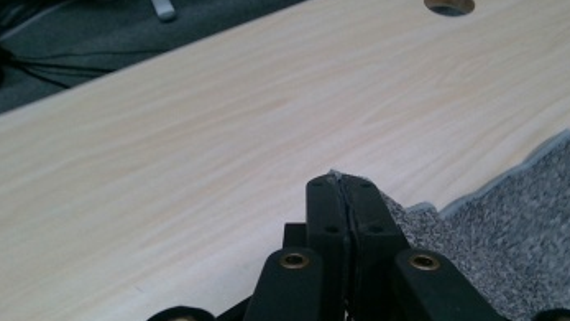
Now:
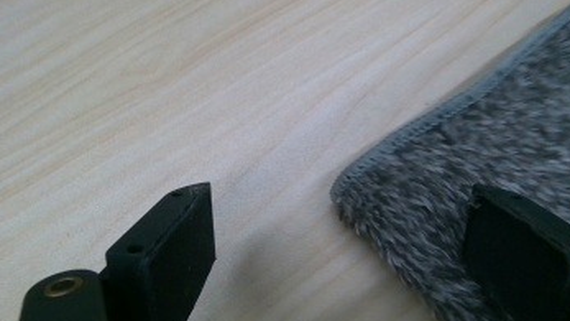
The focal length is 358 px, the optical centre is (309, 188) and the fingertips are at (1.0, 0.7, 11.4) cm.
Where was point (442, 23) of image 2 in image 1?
[449, 158]
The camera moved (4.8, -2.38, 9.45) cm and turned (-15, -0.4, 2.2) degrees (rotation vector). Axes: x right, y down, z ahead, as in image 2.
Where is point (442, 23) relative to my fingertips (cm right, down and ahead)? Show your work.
Same point in image 1: (449, 158)
Lens distortion: small
Corrected for the turn = (449, 158) rotated by (15, 0.4, -2.2) degrees = (457, 53)
Shift in y = 53 - 23 = 30 px
Pixels from centre = 53 - 188 = -135 px
Depth = (focal length * move down - pixels from centre * move ahead) / shift = (358 * (-2.38) - (-135) * 9.45) / 30 = (-852.04 - (-1275.75)) / 30 = 423.71 / 30 = 14.1 cm
Right of the camera = (x - centre x) * depth / focal length = (442 - 309) * 14.1 / 358 = 5.2 cm
Down from the camera = (y - centre y) * depth / focal length = (23 - 188) * 14.1 / 358 = -6.5 cm
From the fingertips = (right, down, depth) - fingertips = (5.2, -6.5, 14.1) - (1.0, 0.7, 11.4) = (4.2, -7.2, 2.7) cm
Between the fingers? no
